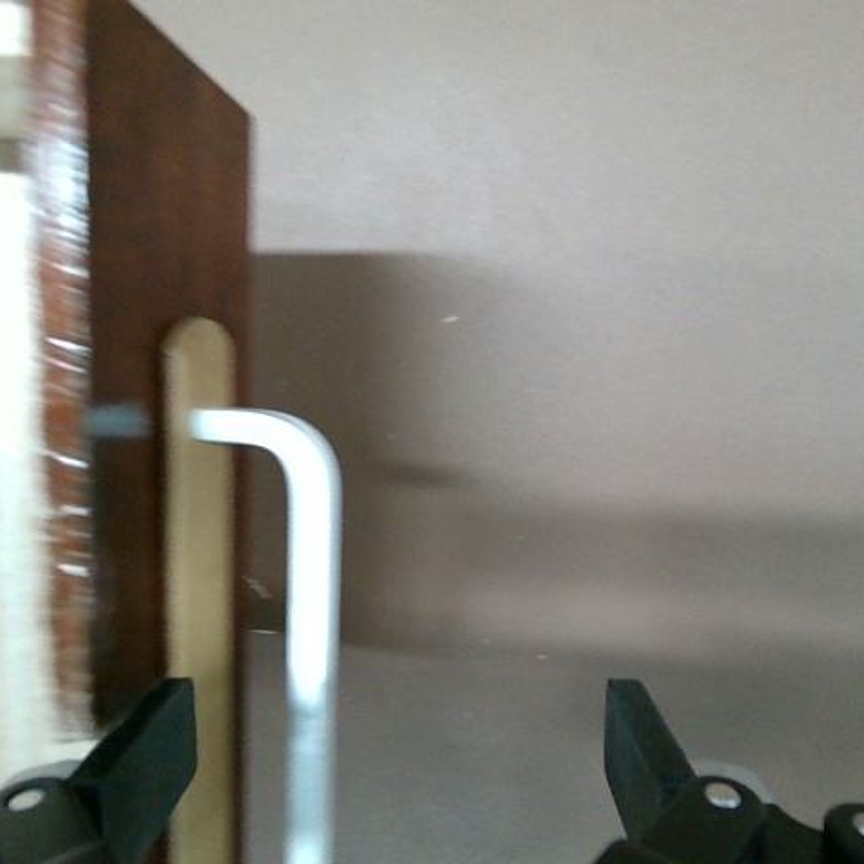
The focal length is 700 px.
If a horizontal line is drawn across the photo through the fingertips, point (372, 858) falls below it.
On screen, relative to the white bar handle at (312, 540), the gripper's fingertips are lower.
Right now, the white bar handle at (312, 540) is 4 cm from the gripper tips.
